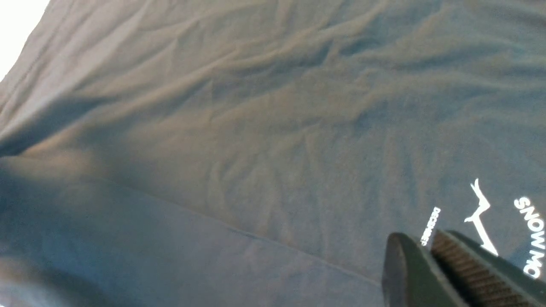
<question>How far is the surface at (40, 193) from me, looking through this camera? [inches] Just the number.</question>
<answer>13.3</answer>
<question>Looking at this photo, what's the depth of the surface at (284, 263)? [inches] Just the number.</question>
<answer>10.8</answer>
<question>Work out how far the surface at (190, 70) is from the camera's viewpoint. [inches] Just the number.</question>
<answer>13.4</answer>
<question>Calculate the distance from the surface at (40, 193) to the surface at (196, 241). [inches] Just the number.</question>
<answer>6.1</answer>
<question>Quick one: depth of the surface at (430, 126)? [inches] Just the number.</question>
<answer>11.2</answer>
